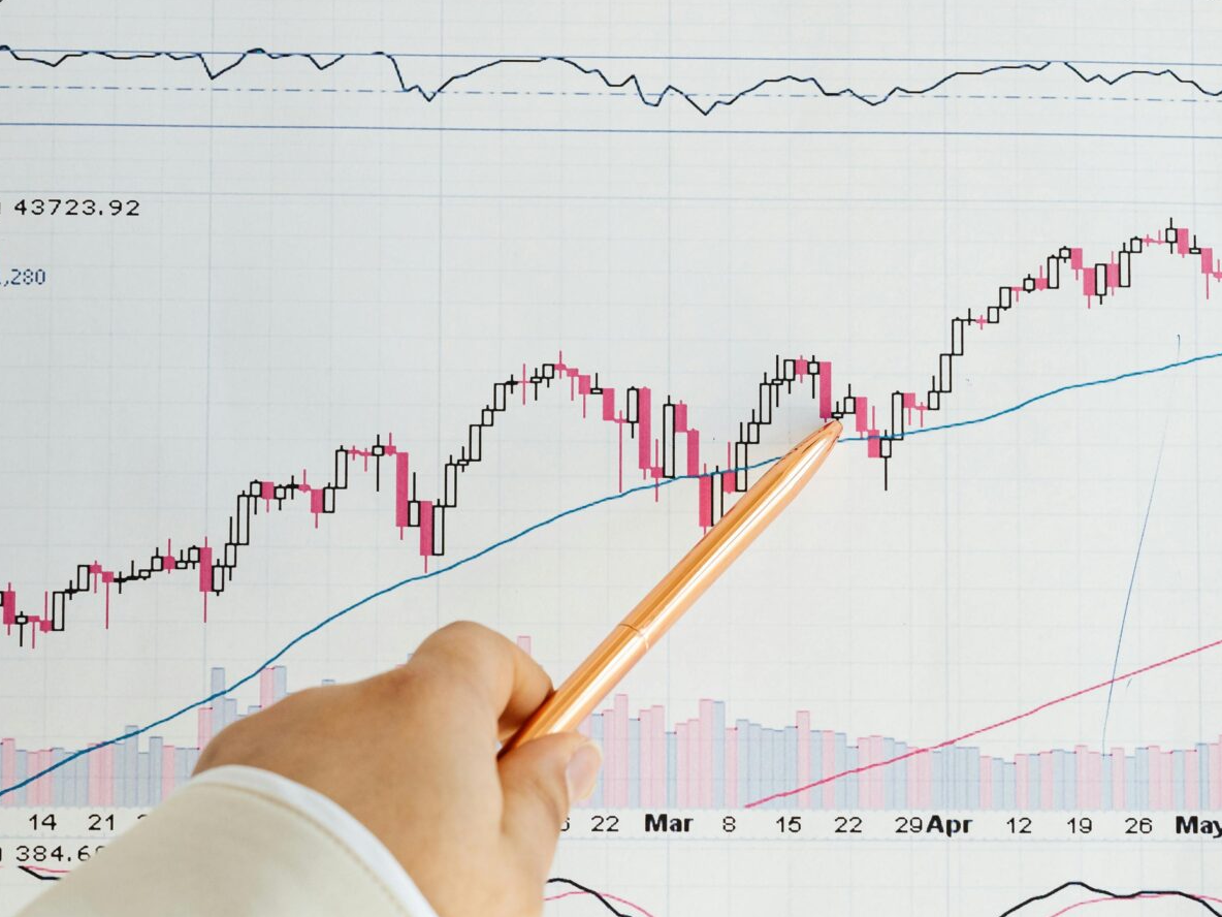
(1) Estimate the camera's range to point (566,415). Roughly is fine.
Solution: Approximately 41 cm
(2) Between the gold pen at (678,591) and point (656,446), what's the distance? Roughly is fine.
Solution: Approximately 3 cm
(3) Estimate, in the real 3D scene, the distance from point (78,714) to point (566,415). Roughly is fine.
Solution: Approximately 11 cm
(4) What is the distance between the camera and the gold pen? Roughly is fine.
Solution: Approximately 39 cm
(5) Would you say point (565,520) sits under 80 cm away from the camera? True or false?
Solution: True
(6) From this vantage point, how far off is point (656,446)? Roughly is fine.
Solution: Approximately 41 cm
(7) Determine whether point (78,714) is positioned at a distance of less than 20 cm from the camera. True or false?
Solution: False
